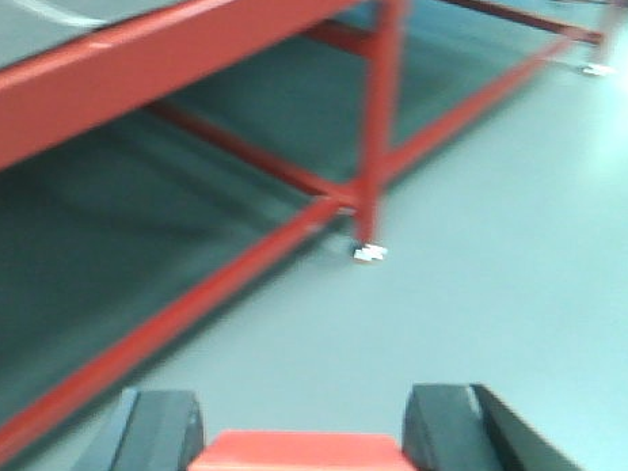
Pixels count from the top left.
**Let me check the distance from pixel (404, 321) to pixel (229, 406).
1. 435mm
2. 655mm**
1.

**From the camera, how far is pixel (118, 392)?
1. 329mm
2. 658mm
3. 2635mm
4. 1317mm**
4.

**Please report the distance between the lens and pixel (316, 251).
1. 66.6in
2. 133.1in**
1.

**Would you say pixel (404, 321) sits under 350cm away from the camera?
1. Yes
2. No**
1.

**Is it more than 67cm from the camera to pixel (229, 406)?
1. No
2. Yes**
2.

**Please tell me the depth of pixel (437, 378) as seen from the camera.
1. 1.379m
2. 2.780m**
1.

